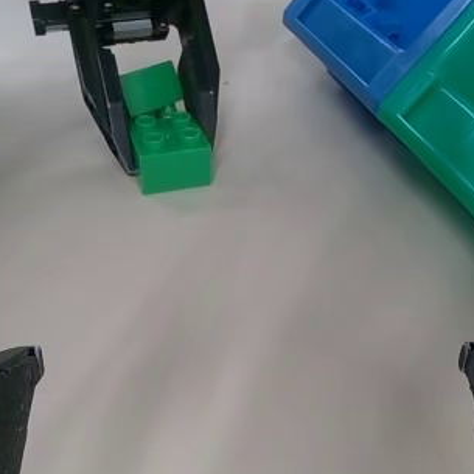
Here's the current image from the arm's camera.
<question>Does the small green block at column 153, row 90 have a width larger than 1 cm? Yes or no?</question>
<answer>yes</answer>
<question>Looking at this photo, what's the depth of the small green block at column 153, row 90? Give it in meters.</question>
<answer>0.275</answer>
